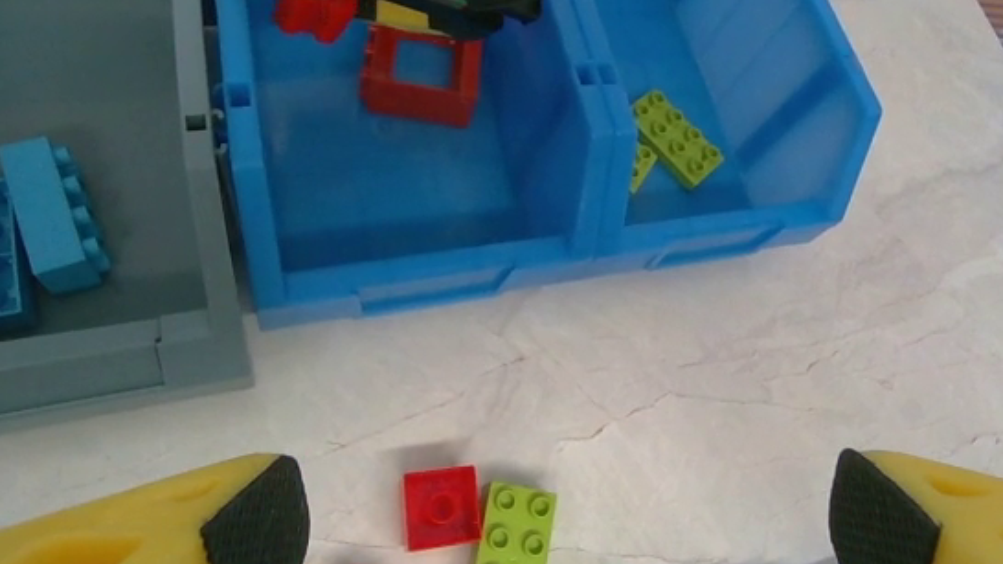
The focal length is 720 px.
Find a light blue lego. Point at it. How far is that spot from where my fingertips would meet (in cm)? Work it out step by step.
Where the fingertips would meet: pixel (568, 492), depth ≈ 9.3 cm
Light blue lego: pixel (56, 225), depth ≈ 30.3 cm
Ahead = object depth − fingertip depth = 30.3 − 9.3 = 21.0 cm
Right of the fingertips ≈ -21.5 cm
Down from the fingertips ≈ -3.3 cm
Total distance = √(ahead² + right² + down²) = √(21.0² + (-21.5)² + (-3.3)²) = 30.2 cm
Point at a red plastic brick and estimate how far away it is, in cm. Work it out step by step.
Pixel: (439, 496)
Opposite edges: (437, 471), (446, 546)
Size in pixels = √((446 − 437)² + (546 − 471)²) = 76 px
Real size ≈ 3.1 cm
Depth = focal length × real size ÷ size in pixels = 720 × 3.1 ÷ 76 = 29.4 cm
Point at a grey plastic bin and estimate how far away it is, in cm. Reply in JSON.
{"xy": [92, 4], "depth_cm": 38.3}
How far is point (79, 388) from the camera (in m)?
0.268
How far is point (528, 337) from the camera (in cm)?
37.9
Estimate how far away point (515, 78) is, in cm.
38.5
